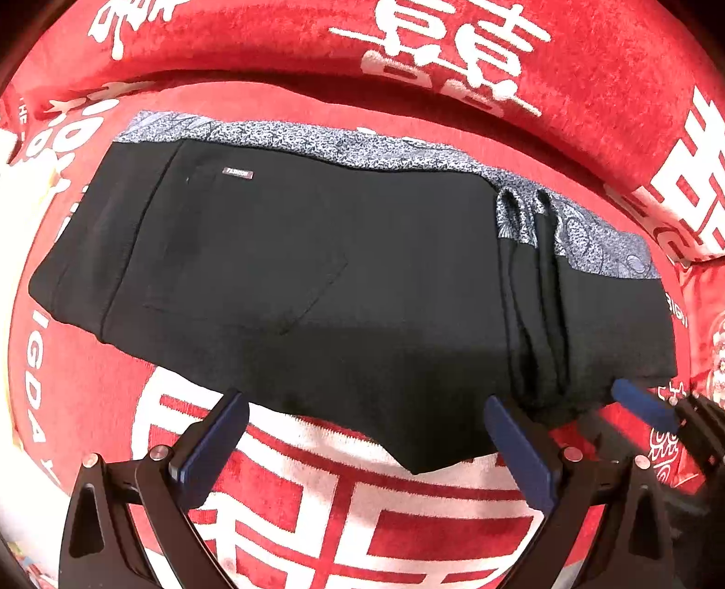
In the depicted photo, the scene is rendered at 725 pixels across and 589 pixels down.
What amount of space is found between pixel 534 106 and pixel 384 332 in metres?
0.251

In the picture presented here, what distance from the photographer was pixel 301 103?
0.232 metres

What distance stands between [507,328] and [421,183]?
0.376ft

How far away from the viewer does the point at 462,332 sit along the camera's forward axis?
165mm

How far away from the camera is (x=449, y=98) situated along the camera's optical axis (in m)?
0.215

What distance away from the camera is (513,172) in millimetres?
234

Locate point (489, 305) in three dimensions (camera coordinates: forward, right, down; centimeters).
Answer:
(16.8, 8.1, 0.6)

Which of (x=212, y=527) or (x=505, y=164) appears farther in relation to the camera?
(x=505, y=164)

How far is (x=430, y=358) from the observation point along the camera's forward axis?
16.2 centimetres

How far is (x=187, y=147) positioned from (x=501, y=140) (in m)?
0.295

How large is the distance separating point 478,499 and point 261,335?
17.9cm

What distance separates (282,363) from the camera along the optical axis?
0.161m

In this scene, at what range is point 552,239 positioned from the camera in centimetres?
16.1

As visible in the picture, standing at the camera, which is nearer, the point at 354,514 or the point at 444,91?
the point at 354,514

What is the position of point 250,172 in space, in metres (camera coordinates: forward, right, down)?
(0.183, -0.081, -0.089)

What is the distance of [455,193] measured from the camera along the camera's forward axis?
18.5 cm

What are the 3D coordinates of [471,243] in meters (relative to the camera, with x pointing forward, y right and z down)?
(0.179, 0.073, -0.035)

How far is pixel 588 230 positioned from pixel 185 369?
0.989 feet

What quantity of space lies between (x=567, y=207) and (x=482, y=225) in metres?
0.078

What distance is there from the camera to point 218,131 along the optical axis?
0.578ft

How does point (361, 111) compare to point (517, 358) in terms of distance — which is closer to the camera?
point (517, 358)
